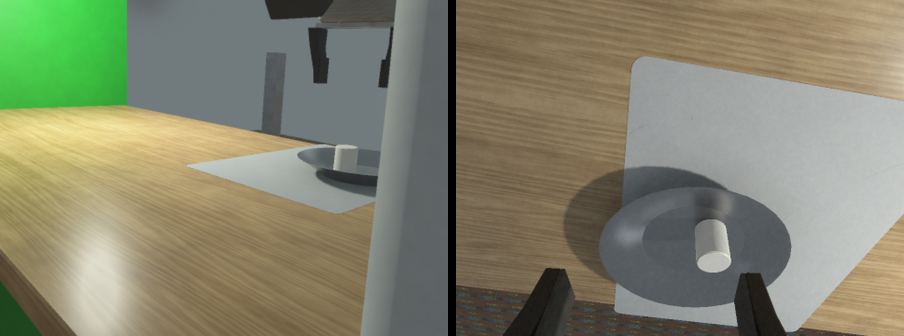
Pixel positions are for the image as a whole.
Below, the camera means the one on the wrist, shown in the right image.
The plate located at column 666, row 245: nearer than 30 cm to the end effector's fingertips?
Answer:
yes
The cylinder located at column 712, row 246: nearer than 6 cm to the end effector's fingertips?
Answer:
no
